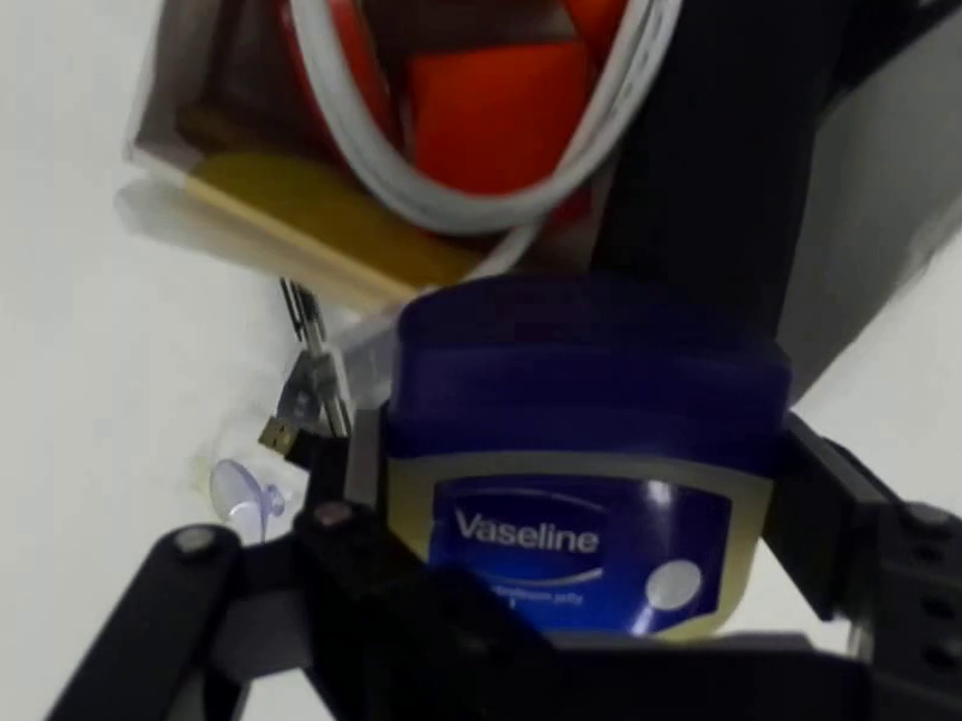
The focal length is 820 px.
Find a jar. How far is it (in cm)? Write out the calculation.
Location: (593, 449)
Edge pixels: (384, 423), (770, 487)
Apparent span = √((770 - 384)² + (487 - 423)²) = 391 px
True span ≈ 7.0 cm
Distance = focal length · true span / apparent span = 820 · 7.0 / 391 = 14.7 cm
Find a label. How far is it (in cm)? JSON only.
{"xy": [575, 550], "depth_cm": 14.4}
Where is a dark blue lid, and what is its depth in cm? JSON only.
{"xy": [587, 380], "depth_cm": 14.0}
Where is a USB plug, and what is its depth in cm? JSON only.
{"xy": [277, 437], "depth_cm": 32.1}
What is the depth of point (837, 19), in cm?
21.6
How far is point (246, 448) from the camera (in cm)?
33.5
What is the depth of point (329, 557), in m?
0.108
